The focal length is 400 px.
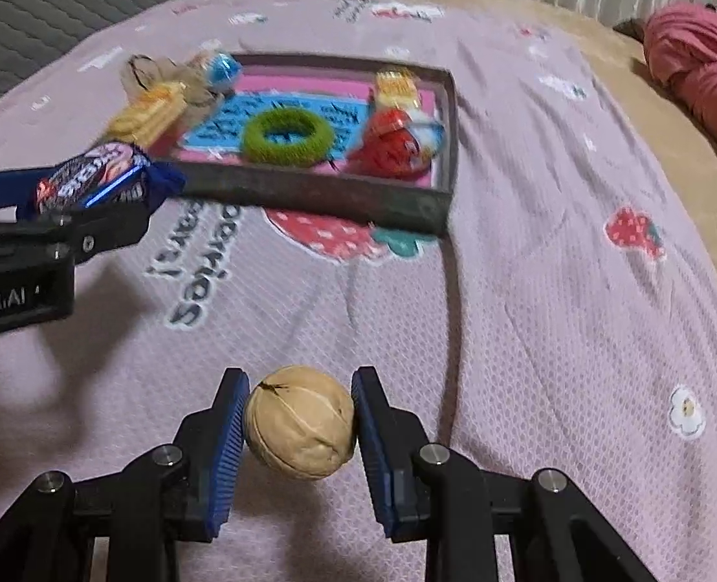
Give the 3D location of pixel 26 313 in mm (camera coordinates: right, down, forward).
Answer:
(-88, 7, 79)

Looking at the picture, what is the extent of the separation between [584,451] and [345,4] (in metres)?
0.815

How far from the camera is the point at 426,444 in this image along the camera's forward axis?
0.286 ft

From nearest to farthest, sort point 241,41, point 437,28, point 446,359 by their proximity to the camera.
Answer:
1. point 446,359
2. point 241,41
3. point 437,28

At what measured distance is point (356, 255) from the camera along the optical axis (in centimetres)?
24.2

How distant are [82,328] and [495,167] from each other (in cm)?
32.4

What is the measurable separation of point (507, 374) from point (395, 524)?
0.135 metres

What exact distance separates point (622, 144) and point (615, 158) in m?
0.051

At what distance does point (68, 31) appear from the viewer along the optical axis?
0.563m

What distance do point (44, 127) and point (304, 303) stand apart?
42.4 cm

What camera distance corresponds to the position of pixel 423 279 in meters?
0.232

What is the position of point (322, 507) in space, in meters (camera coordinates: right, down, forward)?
(-0.012, 0.088, 0.144)

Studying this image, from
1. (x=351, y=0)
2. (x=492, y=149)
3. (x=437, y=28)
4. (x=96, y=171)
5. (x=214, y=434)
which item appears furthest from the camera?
(x=351, y=0)

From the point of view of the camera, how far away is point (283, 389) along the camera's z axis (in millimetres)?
102

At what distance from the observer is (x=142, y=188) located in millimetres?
140

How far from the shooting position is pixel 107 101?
376 mm

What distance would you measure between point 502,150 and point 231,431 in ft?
1.065

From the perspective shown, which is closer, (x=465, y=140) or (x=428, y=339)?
(x=428, y=339)

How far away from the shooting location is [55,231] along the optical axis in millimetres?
94

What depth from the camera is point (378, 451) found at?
85mm

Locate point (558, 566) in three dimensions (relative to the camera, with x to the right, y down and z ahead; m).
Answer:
(0.036, 0.046, 0.049)

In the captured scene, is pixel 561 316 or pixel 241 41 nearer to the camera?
pixel 561 316

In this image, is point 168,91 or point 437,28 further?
point 437,28
